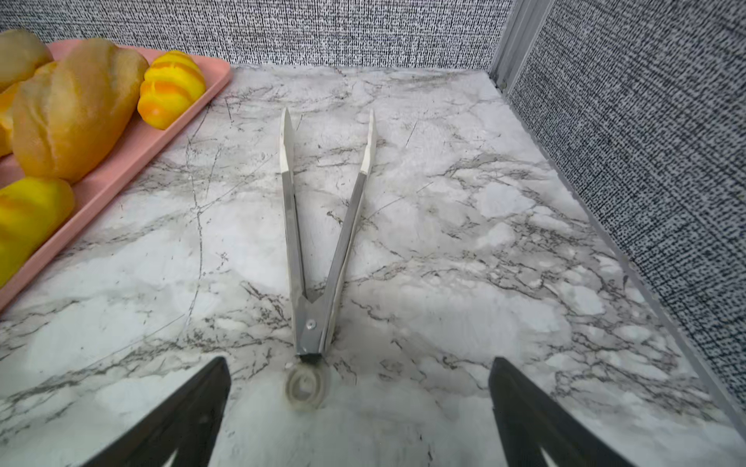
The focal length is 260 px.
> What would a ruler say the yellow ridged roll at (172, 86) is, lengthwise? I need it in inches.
3.4 inches
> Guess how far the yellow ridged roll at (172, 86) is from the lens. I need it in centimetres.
27.7 centimetres
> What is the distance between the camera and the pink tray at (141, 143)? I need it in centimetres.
26.5 centimetres
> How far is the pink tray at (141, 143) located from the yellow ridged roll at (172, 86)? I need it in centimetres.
6.5 centimetres
